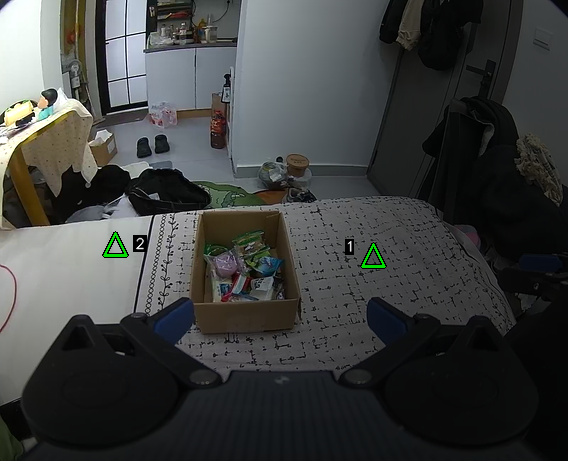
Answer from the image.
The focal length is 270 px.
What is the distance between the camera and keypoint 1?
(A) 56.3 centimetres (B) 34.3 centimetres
(A)
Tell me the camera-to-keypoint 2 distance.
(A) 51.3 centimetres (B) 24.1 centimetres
(A)
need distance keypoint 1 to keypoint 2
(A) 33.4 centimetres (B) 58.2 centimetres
(B)
